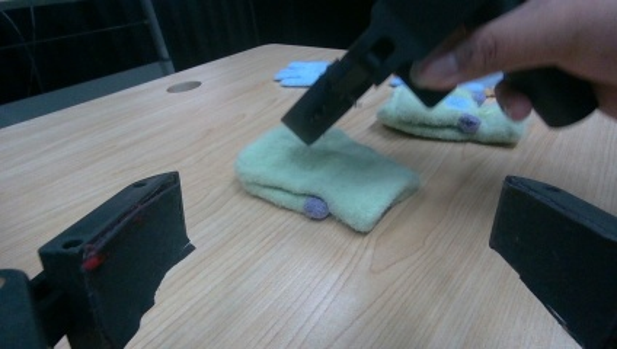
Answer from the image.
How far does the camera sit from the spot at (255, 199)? It's about 21.8 cm away.
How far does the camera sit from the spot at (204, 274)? It's about 16.8 cm away.
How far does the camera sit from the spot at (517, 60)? It's about 13.0 cm away.
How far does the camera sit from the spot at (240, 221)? It's about 20.0 cm away.
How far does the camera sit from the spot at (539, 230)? It's about 7.1 cm away.
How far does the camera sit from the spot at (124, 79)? It's about 146.0 cm away.
